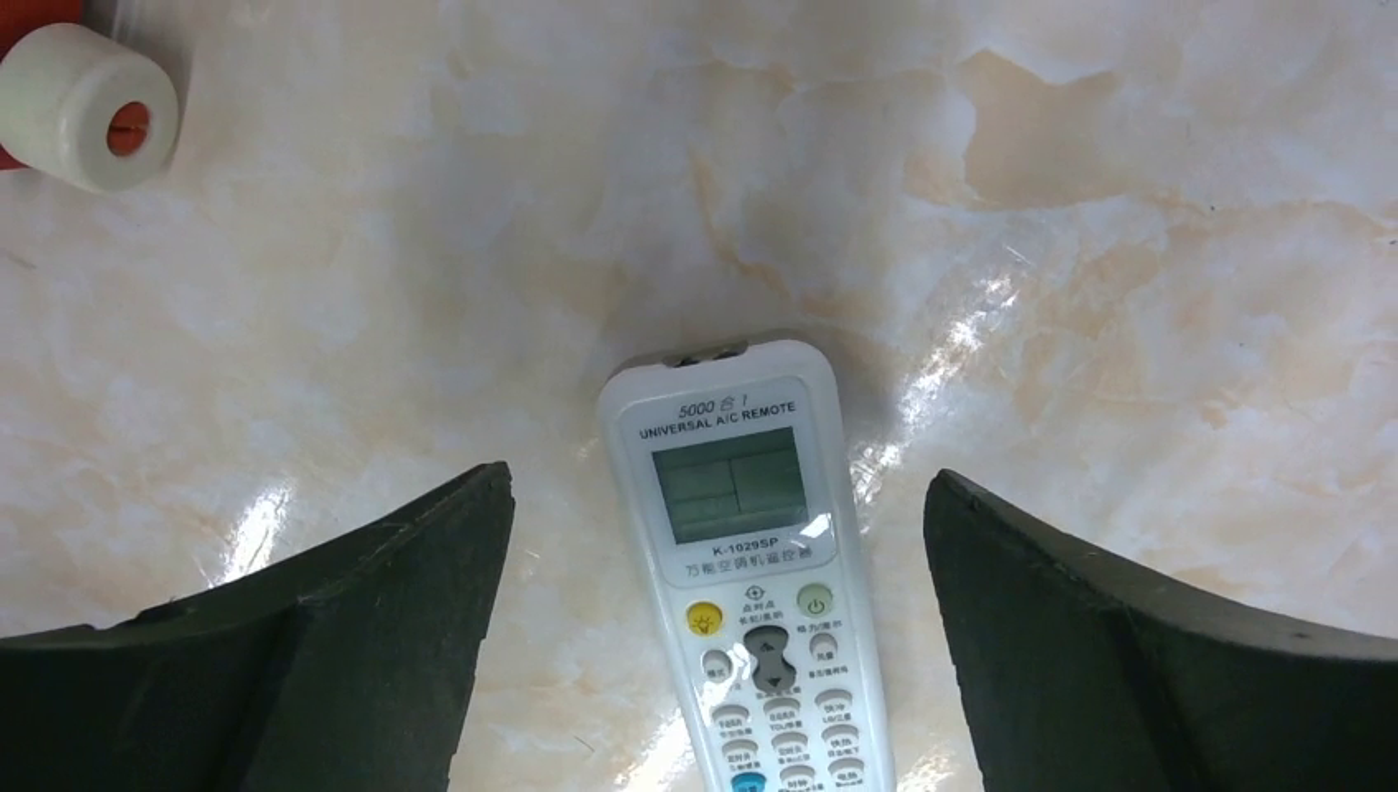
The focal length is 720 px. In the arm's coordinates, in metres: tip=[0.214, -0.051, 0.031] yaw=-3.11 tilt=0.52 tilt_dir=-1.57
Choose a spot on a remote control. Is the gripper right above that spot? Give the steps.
Remote control: pixel (721, 416)
Spot straight below the gripper: (710, 488)
Error right in the image ≈ 0.002 m
Error up in the image ≈ 0.017 m
Image right, in the arm's axes = (cos(yaw), sin(yaw)) = (cos(-3.11), sin(-3.11)) = (-1.000, -0.032)
Image up, in the arm's axes = (-sin(yaw), cos(yaw)) = (0.032, -1.000)
Move = error right · image right + error up · image up = 0.002 · (-1.000, -0.032) + 0.017 · (0.032, -1.000) = (-0.001, -0.017) m
Target = tip + move = (0.214, -0.051) + (-0.001, -0.017) = (0.213, -0.068) m
Distance to move = √((-0.001)² + (-0.017)²) = 0.017 m
Lined up (within 0.02 m)? 0.017 < 0.02, so yes
